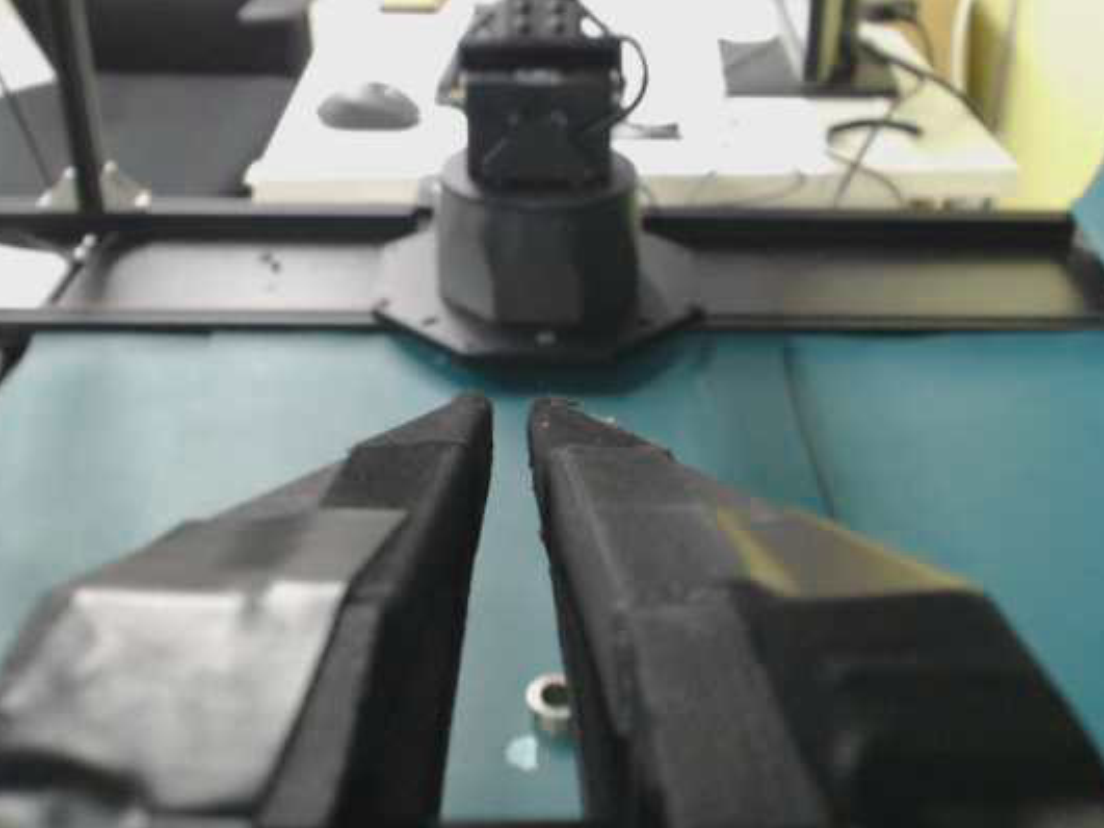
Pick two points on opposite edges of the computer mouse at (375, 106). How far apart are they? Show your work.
Physical size ≈ 9.0 cm
Opposite edges: (319, 106), (416, 106)
Size in the image = 416 − 319 = 97 px
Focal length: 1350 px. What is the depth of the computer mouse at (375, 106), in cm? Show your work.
Depth = focal length × physical size ÷ size in the image = 1350 × 9.0 ÷ 97 = 125.3 cm
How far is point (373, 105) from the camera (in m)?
1.24
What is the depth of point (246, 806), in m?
0.08
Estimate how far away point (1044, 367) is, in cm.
78.4
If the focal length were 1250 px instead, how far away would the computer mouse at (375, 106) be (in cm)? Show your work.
Depth = focal length × physical size ÷ size in the image = 1250 × 9.0 ÷ 97 = 116.0 cm
